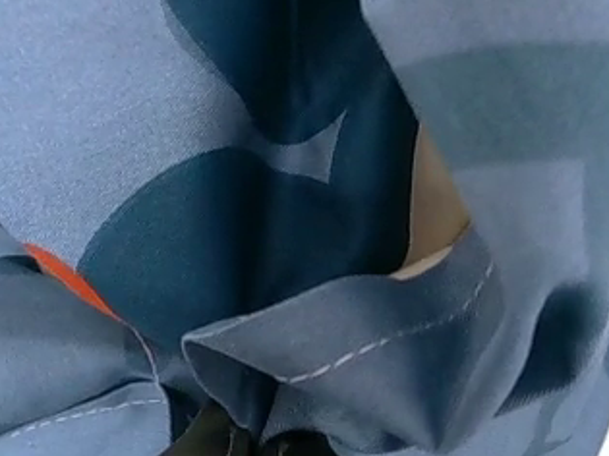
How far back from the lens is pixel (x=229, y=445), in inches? 4.1 in
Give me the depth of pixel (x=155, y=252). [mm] 123 mm
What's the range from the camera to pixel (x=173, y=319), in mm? 125 mm
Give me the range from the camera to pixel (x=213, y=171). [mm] 126 mm
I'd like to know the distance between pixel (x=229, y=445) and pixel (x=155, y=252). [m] 0.036 m
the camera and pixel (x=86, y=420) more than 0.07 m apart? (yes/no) yes
